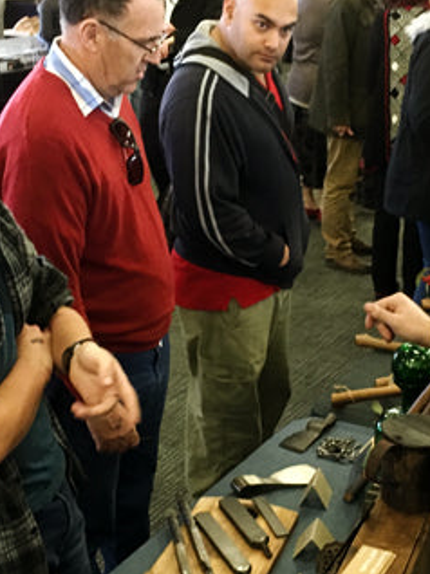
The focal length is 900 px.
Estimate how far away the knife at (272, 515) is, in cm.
157.8
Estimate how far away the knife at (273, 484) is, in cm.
170.1
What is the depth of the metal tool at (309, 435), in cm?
194.0
